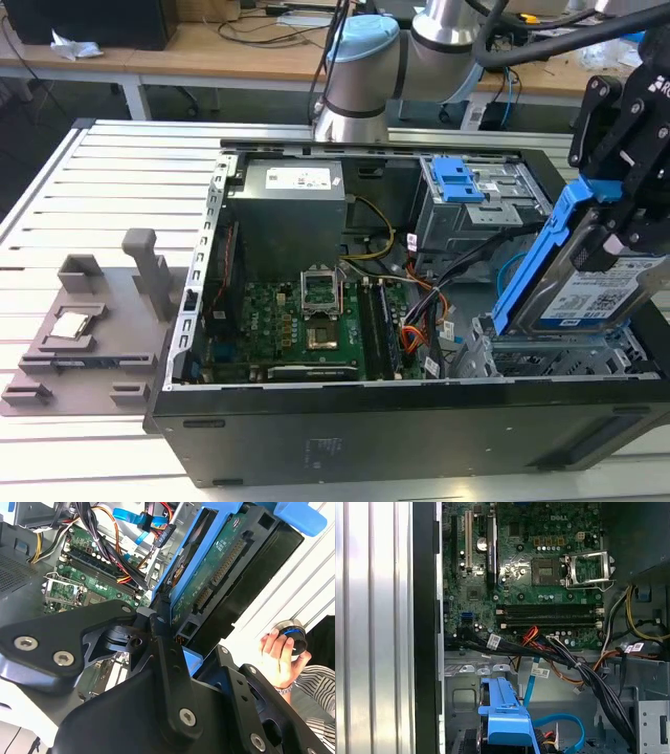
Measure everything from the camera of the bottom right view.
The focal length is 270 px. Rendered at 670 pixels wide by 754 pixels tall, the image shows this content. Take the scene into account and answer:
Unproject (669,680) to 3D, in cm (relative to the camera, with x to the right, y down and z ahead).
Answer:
(16.8, 5.2, 28.1)

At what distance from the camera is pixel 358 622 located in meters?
0.41

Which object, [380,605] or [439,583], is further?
[380,605]

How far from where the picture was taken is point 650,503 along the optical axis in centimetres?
32.4

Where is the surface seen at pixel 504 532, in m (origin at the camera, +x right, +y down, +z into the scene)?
(0.003, -0.146, 0.421)

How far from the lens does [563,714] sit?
408 mm

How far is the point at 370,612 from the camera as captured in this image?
0.41 metres

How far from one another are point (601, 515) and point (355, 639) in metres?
0.43

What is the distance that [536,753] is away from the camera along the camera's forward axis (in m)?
0.11

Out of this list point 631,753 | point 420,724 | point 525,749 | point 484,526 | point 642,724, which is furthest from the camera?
point 484,526

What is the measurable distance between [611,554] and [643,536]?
0.07m

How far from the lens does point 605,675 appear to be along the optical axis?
0.39m

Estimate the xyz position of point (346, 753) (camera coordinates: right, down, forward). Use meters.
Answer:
(-0.245, 0.197, 0.401)

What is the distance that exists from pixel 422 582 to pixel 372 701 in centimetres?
26.0

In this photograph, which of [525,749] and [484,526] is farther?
[484,526]

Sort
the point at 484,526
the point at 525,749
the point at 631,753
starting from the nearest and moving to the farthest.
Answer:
the point at 525,749 → the point at 631,753 → the point at 484,526

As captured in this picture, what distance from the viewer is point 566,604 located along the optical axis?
1.358 feet

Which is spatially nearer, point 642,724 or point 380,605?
point 642,724

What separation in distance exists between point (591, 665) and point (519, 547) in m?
0.21

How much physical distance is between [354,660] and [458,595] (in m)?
0.19

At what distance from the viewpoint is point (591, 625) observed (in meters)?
0.41

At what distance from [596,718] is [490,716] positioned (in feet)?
0.97

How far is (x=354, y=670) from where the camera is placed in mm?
408
